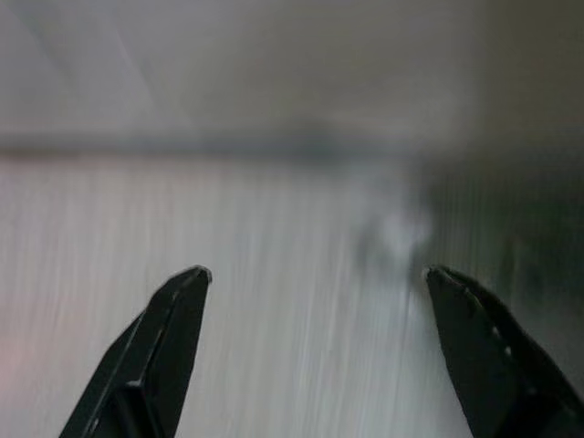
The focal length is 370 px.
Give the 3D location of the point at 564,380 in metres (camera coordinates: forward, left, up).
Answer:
(0.066, -0.049, -0.029)

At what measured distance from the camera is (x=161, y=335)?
0.246 ft

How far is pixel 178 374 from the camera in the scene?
82 millimetres

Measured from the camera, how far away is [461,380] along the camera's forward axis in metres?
0.09

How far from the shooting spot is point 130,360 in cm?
6.9

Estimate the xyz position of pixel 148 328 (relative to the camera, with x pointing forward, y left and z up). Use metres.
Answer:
(0.077, 0.030, -0.023)

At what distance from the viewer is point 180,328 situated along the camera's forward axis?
0.08 m

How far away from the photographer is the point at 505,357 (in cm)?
7.1

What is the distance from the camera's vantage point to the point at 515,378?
6.8 cm

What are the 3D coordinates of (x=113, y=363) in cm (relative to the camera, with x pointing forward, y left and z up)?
(7.0, 3.4, -2.7)

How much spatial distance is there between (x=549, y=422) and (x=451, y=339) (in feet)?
0.10

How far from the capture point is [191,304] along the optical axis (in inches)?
3.72

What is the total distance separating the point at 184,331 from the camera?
8.8 cm
